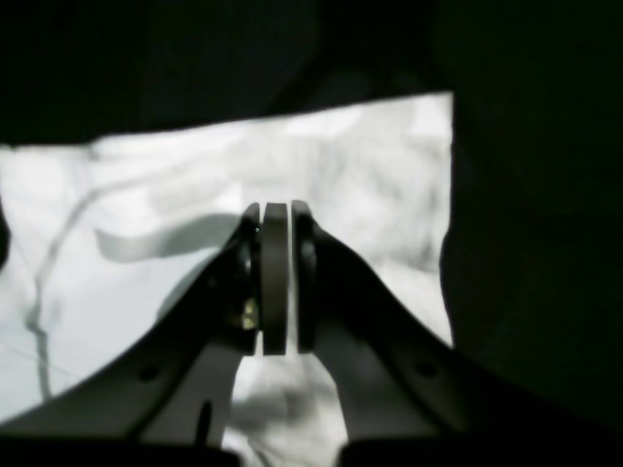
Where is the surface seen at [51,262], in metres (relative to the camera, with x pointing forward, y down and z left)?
(0.136, 0.012, 0.106)

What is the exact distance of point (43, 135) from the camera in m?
0.127

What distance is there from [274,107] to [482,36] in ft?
0.263

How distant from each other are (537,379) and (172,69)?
7.78 inches

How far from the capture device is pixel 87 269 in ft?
0.454

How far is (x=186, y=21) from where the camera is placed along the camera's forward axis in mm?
124

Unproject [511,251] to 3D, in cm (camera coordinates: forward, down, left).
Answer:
(15.1, 0.7, -8.1)

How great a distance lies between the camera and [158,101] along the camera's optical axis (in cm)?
12.8

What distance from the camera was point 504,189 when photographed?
0.145m

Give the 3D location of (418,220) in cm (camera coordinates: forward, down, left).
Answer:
(14.5, -0.5, -4.2)

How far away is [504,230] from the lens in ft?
0.488

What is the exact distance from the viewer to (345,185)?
0.140 metres

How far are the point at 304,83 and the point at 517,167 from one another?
89mm

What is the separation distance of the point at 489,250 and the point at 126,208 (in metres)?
0.147

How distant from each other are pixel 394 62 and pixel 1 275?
0.177 m

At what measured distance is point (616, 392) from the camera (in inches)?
6.59

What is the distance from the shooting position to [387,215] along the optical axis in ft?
0.471

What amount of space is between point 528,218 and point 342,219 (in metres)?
0.074
